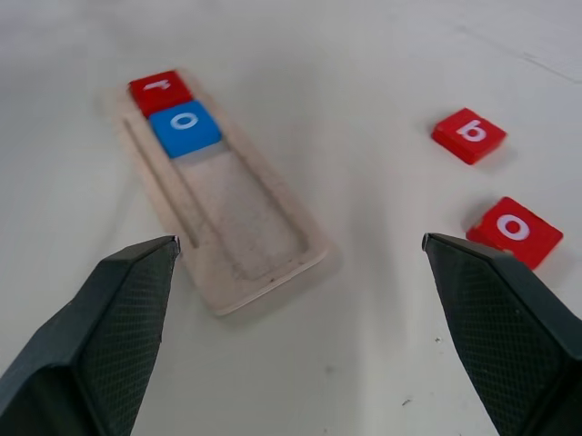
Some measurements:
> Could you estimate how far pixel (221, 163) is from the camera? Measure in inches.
8.1 inches
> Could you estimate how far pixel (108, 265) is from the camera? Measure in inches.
2.9 inches
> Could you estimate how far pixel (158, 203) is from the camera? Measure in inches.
7.4 inches
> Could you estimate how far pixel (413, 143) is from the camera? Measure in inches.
8.7 inches
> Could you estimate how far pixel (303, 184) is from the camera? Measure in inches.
7.7 inches
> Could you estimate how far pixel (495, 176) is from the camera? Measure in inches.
8.1 inches
